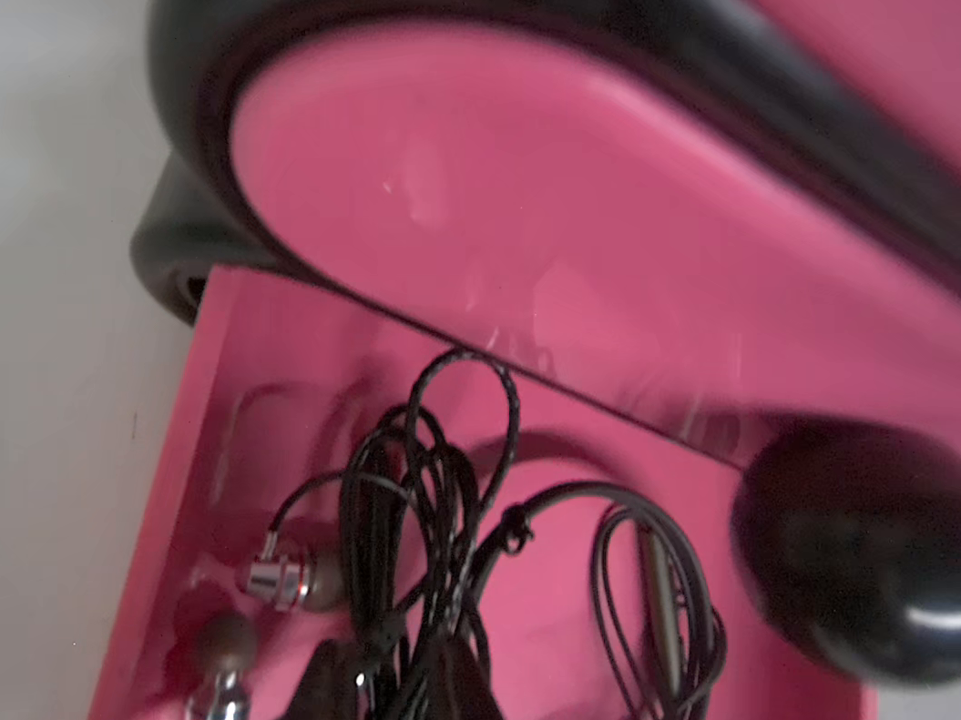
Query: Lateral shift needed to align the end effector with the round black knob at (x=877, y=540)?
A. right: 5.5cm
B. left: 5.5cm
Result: A
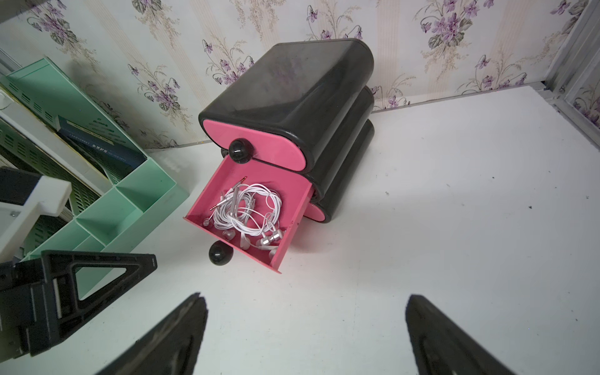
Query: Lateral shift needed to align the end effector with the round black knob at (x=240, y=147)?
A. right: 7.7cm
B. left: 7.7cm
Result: B
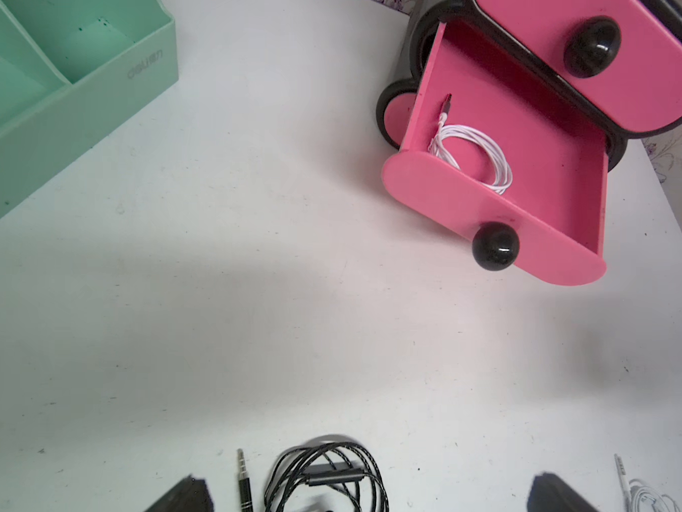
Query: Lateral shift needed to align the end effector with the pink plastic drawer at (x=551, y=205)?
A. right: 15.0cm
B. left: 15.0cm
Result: A
